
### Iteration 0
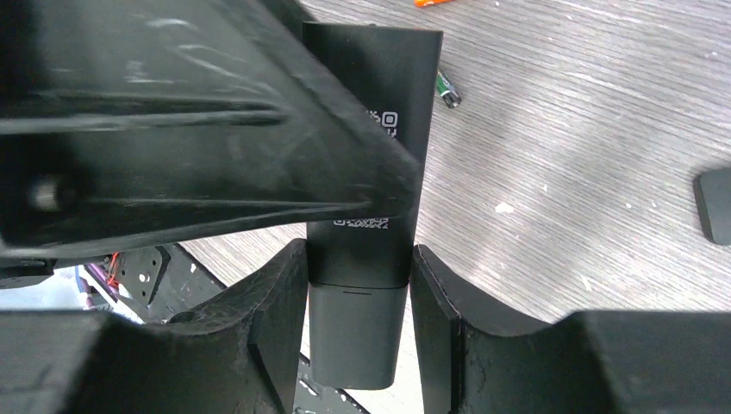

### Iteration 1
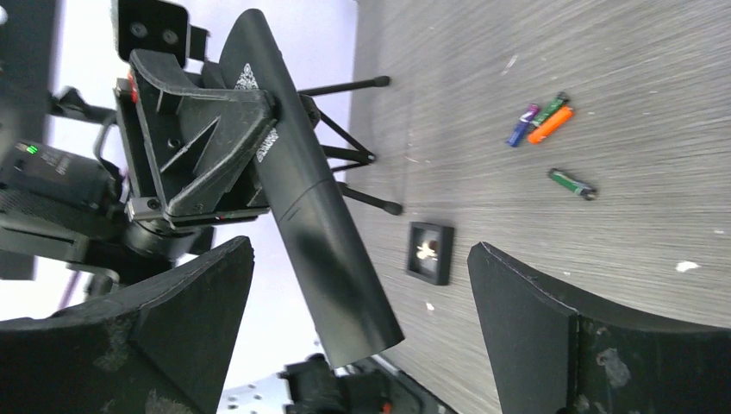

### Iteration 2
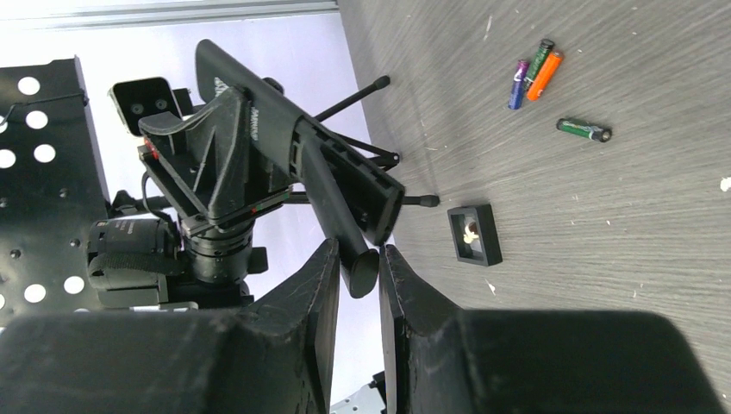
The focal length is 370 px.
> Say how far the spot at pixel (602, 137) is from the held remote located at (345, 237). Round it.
Looks like 22 centimeters.
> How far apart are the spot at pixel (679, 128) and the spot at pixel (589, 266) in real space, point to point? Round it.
Best guess: 13 centimeters.
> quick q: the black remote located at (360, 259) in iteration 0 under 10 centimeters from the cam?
no
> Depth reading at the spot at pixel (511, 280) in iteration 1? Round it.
It's roughly 11 centimeters from the lens.
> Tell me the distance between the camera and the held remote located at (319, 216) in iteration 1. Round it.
Depth: 14 centimeters.
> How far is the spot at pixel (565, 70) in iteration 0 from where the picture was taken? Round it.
22 centimeters.
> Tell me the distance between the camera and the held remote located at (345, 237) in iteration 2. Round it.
That's 14 centimeters.
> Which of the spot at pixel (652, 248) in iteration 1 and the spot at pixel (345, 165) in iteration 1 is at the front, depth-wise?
Closer: the spot at pixel (652, 248) in iteration 1
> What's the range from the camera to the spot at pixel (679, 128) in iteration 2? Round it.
22 centimeters from the camera.
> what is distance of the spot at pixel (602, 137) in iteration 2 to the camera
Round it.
27 centimeters, roughly.
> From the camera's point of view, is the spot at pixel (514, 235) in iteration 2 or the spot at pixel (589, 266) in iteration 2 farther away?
I'd go with the spot at pixel (514, 235) in iteration 2.
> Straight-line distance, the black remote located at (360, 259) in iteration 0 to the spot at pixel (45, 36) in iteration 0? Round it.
I get 10 centimeters.
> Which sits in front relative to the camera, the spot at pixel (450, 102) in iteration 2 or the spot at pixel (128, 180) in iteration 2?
It's the spot at pixel (450, 102) in iteration 2.
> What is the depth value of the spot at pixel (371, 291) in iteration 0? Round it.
Around 14 centimeters.
